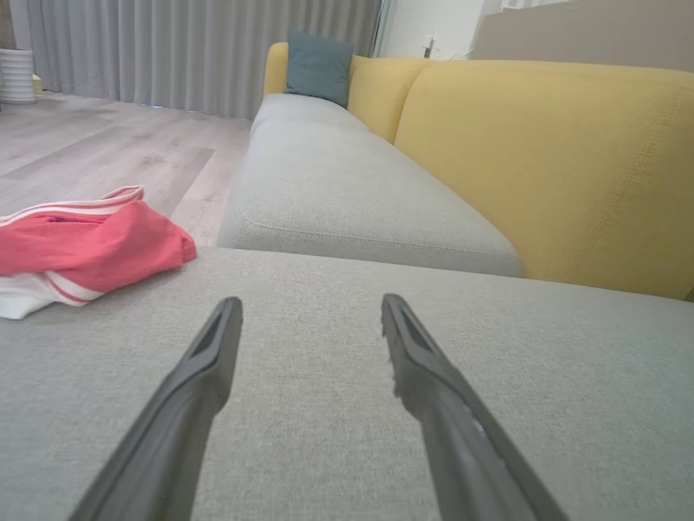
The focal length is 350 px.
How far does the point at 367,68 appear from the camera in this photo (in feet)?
7.159

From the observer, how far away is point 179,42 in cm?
302.2

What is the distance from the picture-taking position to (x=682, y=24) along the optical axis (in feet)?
2.662

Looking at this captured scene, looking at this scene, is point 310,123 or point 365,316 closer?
point 365,316

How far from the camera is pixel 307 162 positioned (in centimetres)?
83.8

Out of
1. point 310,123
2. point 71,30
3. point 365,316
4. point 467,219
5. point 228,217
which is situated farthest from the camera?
point 71,30

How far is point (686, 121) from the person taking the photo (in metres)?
0.551

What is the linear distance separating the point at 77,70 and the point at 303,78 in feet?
7.306

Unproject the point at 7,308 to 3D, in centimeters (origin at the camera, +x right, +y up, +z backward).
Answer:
(-25.7, -3.6, -23.5)

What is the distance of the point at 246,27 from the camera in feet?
10.125

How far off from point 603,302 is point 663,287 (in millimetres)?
336

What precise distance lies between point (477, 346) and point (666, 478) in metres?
0.143

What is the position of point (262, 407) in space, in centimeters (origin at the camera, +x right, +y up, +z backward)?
(-5.3, -9.3, -21.4)

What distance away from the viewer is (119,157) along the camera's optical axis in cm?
172.4

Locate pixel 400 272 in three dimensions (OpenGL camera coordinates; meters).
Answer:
(0.062, -0.015, -0.425)

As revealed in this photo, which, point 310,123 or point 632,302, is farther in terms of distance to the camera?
point 310,123

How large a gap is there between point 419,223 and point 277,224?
0.845 feet

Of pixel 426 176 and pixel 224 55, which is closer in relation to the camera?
pixel 426 176

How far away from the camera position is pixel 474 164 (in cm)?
95.9

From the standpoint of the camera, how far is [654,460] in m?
0.242

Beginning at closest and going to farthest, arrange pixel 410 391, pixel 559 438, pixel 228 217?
pixel 410 391
pixel 559 438
pixel 228 217

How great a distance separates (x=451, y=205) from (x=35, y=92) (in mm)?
3407

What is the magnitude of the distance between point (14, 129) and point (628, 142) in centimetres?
268.9
